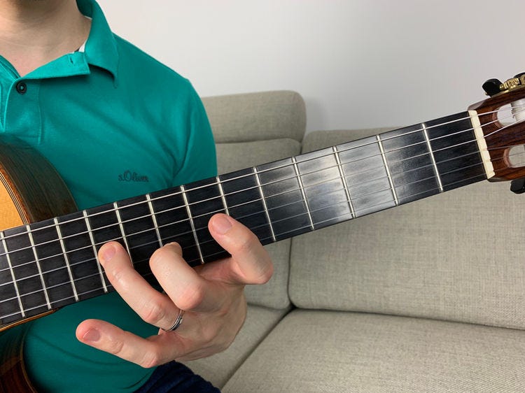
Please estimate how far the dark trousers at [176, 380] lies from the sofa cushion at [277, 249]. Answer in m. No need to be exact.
0.4 metres
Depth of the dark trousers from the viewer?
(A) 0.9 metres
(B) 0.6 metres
A
